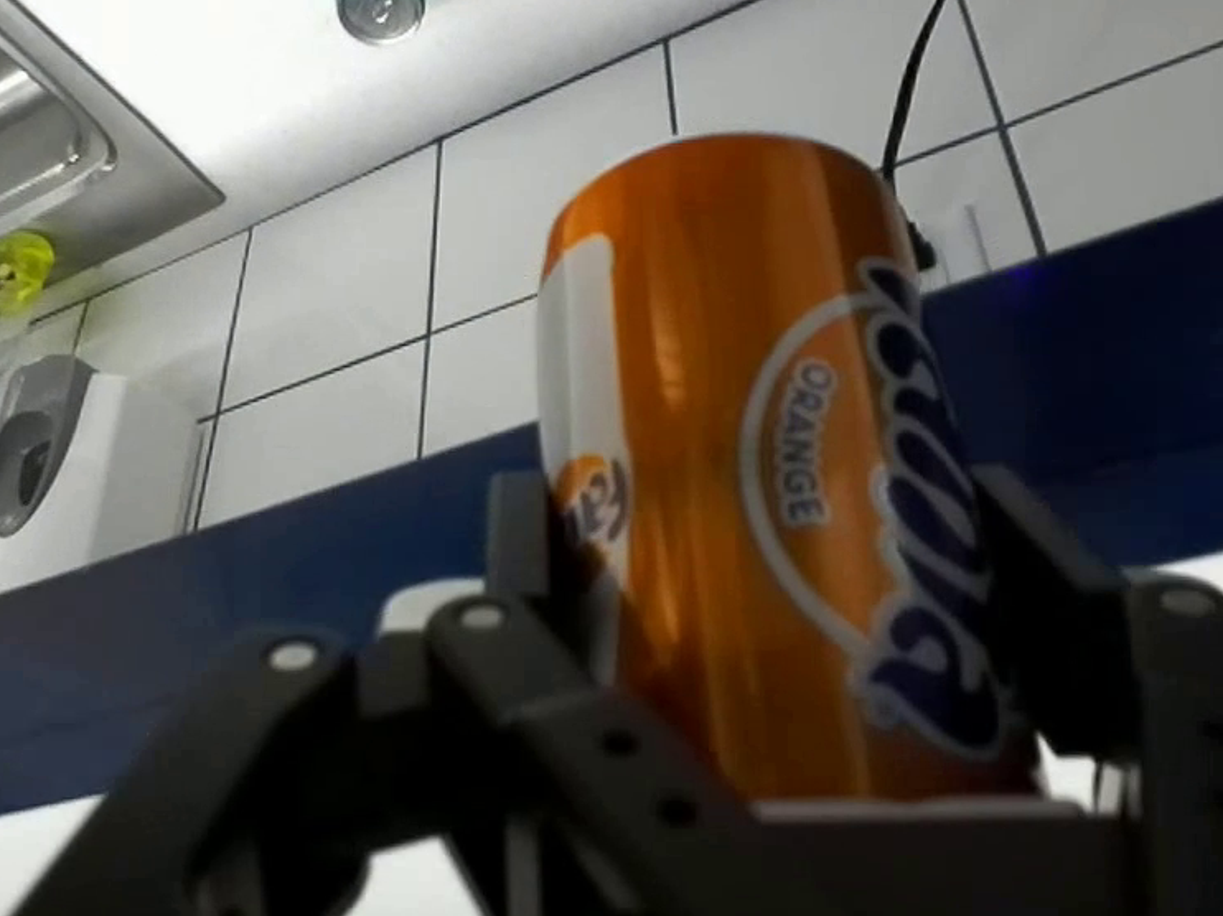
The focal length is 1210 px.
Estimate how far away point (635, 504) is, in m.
0.14
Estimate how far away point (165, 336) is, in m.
1.03
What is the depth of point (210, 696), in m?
0.11
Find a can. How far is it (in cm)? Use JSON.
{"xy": [706, 371], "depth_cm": 14.4}
